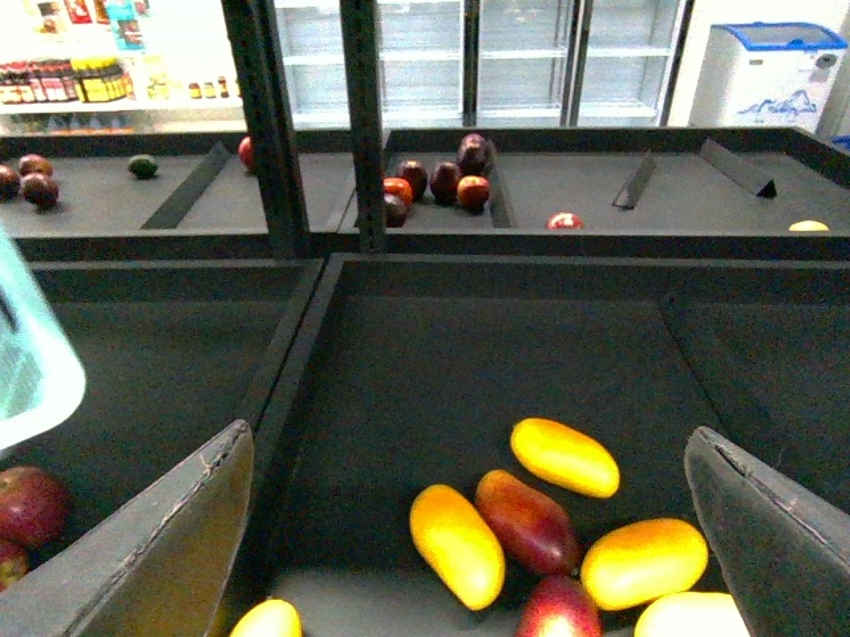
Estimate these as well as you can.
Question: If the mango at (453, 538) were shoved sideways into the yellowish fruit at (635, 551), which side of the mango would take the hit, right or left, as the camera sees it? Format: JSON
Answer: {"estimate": "right"}

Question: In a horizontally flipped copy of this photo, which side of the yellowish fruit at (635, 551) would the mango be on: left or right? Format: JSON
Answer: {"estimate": "right"}

